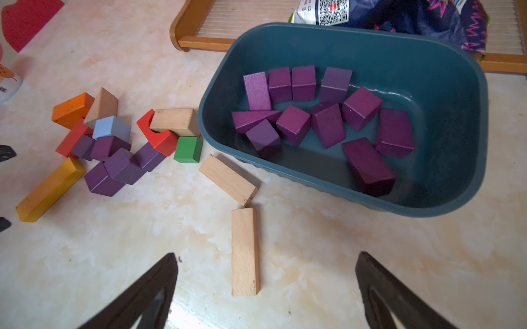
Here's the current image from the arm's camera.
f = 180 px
<question>Which way should I jog the tool to line it up with the storage bin at x=456, y=182, left or right?</question>
<answer>right</answer>
<question>What forward advance puts the fingertips level with the tan plank at x=245, y=250?</question>
<answer>roughly 6.6 centimeters</answer>
<question>Q: lateral offset of the dozen at x=328, y=122 from the end effector's fingertips.</question>
<answer>6.9 centimeters right</answer>
<question>How big is the sideways gap from the hand to the tan plank at x=245, y=250, and which way?</question>
<answer>2.1 centimeters left</answer>
<question>Tell me how to nudge the arm so it's aiming right at the shelf rack at x=199, y=43.</question>
<answer>11.1 centimeters left, 11.1 centimeters up</answer>
<question>How far past the fingertips, in the pointing direction, is the dozen at x=328, y=122?</question>
<answer>roughly 14.1 centimeters</answer>
